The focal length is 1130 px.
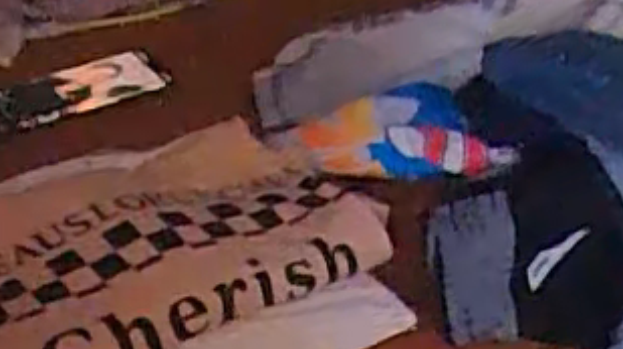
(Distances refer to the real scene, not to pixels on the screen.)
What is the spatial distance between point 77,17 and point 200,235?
1.347 ft

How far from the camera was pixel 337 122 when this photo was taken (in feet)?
2.70

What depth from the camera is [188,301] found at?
2.059ft

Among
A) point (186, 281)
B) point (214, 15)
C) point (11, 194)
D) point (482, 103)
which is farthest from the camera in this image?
point (214, 15)

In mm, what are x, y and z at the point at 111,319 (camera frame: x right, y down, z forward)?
(-108, 79, 601)

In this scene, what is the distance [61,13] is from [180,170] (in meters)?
0.34

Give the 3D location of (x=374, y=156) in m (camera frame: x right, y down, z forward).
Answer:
(0.043, -0.012, 0.799)

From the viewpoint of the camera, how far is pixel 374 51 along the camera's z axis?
873 millimetres

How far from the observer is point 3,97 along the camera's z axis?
91.6cm

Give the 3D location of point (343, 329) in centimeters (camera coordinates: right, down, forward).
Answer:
(1.9, 9.1, 66.3)

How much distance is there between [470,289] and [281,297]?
110 mm

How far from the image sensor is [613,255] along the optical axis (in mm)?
684

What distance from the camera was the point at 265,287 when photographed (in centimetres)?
65.8

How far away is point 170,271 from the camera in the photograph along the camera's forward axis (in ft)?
2.10

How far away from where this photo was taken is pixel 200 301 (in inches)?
24.87

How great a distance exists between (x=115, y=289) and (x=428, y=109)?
28.5 cm

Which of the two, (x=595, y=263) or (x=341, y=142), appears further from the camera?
(x=341, y=142)

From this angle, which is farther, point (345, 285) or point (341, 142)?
point (341, 142)

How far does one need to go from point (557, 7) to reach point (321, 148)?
21.3 cm

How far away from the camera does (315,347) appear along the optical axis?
652 mm

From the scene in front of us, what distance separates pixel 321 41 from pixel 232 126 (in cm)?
15.3

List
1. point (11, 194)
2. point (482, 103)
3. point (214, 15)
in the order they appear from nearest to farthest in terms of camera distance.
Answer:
1. point (11, 194)
2. point (482, 103)
3. point (214, 15)
